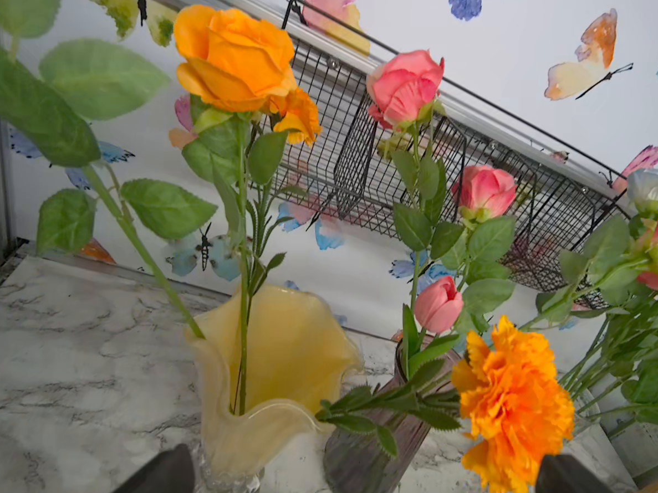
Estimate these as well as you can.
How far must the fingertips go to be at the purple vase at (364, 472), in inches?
15 in
